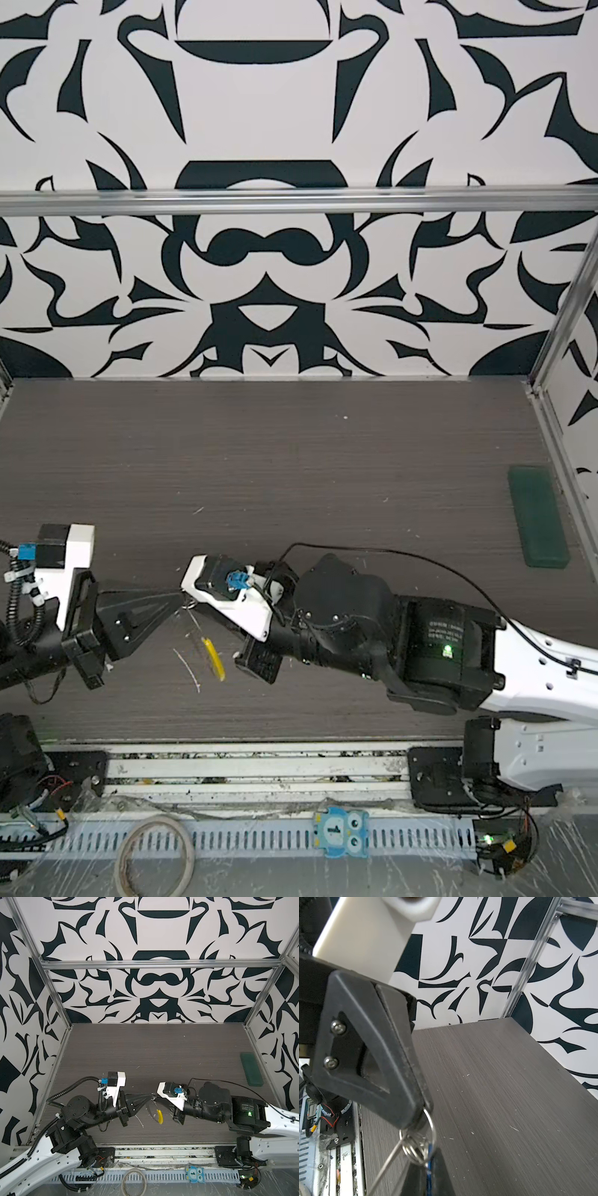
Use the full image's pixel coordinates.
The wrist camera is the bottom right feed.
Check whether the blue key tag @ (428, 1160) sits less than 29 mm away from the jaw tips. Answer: Yes.
